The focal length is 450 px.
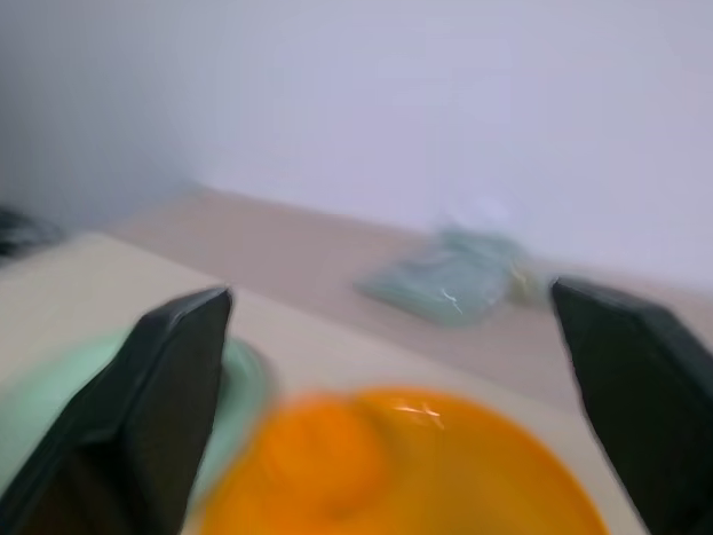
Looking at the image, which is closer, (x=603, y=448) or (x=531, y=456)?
(x=603, y=448)

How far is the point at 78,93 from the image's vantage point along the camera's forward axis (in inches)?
32.86

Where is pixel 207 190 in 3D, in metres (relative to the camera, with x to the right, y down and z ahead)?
(-0.259, -0.133, 0.779)

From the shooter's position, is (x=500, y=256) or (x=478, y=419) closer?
(x=478, y=419)

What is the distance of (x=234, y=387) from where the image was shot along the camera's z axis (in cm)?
32.7

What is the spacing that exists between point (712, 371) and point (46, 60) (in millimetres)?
1088

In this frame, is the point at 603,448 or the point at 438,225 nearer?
the point at 603,448

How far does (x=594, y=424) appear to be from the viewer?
8.4 centimetres

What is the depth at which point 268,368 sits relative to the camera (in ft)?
1.142

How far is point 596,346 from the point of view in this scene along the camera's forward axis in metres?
0.082

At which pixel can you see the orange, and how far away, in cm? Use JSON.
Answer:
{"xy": [331, 458], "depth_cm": 26.7}

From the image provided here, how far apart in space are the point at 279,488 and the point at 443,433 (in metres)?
0.101

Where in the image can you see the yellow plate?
[501, 488]

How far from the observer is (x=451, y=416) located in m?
0.278

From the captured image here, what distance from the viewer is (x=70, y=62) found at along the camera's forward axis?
0.822 meters

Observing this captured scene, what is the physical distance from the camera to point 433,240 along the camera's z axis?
1.598 feet

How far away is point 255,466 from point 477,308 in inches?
8.84

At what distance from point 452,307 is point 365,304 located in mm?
80

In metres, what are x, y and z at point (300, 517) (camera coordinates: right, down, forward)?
(-0.030, 0.135, 0.242)
